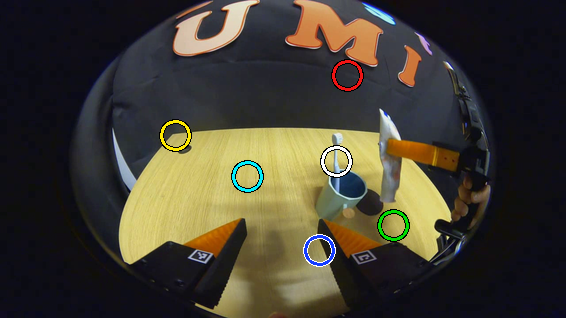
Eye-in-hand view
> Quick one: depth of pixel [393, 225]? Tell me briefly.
10.0 inches from the camera.
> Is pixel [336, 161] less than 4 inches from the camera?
No.
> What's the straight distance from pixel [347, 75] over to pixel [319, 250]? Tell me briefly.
Looks like 24.8 inches.
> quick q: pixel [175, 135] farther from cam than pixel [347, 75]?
Yes.
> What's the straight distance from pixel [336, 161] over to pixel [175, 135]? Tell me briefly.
About 25.2 inches, straight-line.
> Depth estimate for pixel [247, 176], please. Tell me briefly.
Maybe 14.3 inches.
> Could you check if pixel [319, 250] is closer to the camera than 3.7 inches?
No.
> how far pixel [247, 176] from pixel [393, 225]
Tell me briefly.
Estimated: 17.0 inches.
